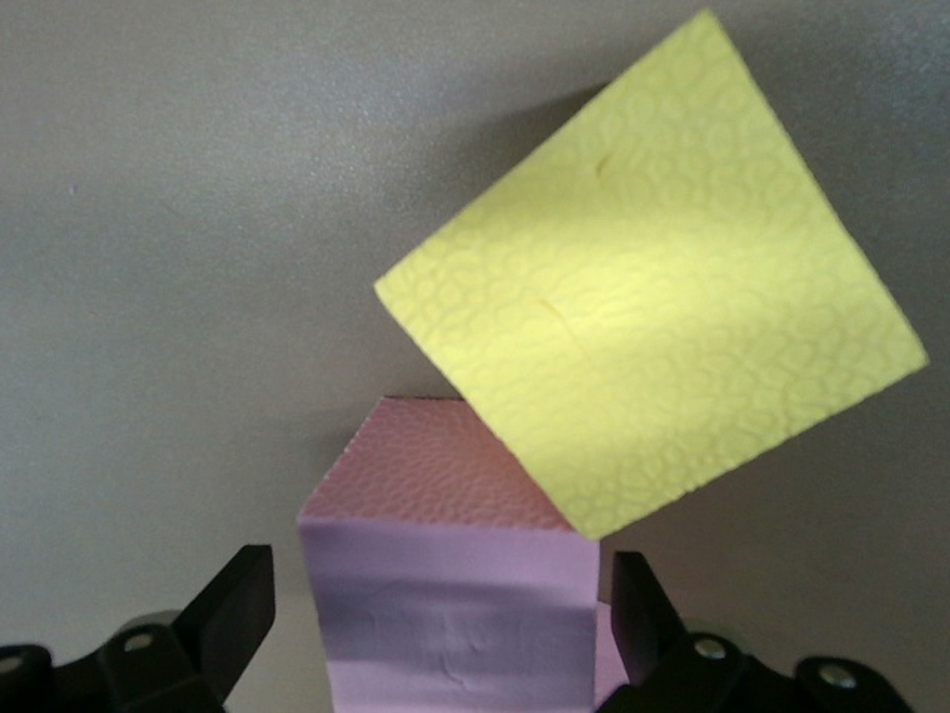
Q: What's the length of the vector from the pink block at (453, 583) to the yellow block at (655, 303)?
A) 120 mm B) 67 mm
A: B
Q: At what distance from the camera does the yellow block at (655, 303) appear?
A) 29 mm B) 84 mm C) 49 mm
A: B
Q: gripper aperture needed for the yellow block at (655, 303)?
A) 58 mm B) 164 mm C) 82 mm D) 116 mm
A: A
